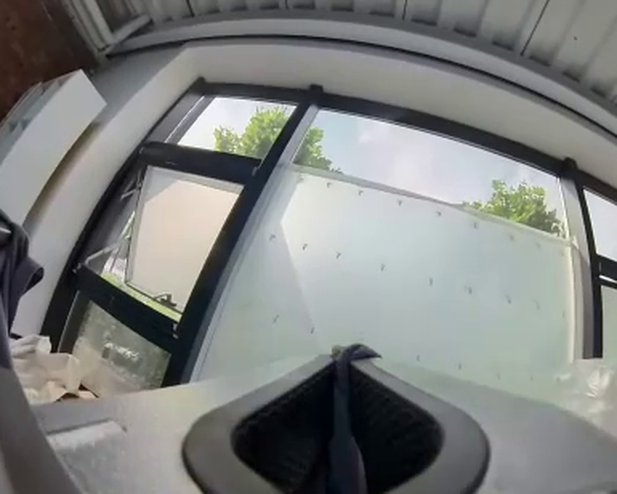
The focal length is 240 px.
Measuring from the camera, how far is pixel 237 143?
1369 mm

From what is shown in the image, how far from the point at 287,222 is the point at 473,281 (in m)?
0.863

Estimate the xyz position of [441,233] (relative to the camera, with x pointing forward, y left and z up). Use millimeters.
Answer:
(988, -594, 59)

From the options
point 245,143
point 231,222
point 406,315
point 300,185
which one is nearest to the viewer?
point 406,315

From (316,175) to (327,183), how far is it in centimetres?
7.7

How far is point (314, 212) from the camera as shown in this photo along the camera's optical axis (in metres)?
1.107

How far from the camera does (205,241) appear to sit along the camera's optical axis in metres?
1.178

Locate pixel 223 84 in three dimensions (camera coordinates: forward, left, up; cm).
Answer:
(157.2, 65.7, 118.7)

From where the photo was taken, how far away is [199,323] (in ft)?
2.853

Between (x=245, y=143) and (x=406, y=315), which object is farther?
(x=245, y=143)

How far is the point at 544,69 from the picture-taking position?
2.545 ft

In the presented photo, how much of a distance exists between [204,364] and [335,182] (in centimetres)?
99.8

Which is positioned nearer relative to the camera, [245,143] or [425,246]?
[425,246]

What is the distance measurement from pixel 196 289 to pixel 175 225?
0.504 metres

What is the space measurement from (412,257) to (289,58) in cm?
132.4

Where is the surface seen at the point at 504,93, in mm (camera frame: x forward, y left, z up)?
(883, -992, 803)

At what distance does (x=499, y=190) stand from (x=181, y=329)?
5.365 ft

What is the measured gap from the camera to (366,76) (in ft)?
3.842

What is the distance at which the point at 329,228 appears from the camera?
1066mm

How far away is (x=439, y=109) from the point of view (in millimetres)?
1166

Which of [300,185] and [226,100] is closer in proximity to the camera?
[300,185]

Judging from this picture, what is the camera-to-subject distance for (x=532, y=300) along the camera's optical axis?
807 millimetres

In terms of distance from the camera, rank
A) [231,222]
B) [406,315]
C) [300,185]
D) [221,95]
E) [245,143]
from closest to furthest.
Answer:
1. [406,315]
2. [231,222]
3. [300,185]
4. [245,143]
5. [221,95]
